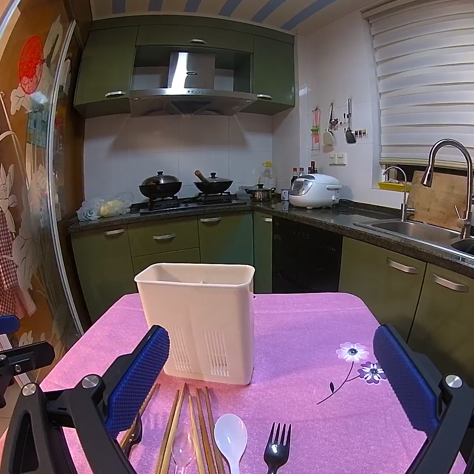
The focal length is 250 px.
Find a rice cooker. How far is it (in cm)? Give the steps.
Location: (311, 191)
Edges: (289, 191), (339, 191)
Span in pixels = 339 - 289 = 50 px
Physical span ≈ 31.6 cm
Distance = focal length · physical span / span in pixels = 250 · 31.6 / 50 = 158.0 cm
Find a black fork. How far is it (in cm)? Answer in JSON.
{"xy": [278, 449], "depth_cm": 21.8}
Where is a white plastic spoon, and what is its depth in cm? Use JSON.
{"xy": [230, 432], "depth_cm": 23.2}
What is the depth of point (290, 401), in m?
0.291
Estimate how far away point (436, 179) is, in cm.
107.6
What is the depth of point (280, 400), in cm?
29.4
